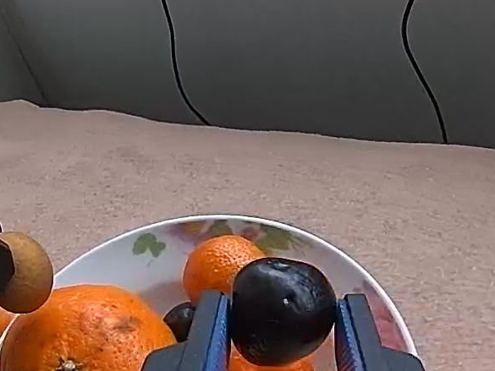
> Should the operator aim the camera further left or right to push the white bowl at (144, 262) out of the frame sooner?
right
> In an unaltered print of this photo, which half, right or left, should you tell a friend to check for the part of the white bowl at (144, 262)?
left
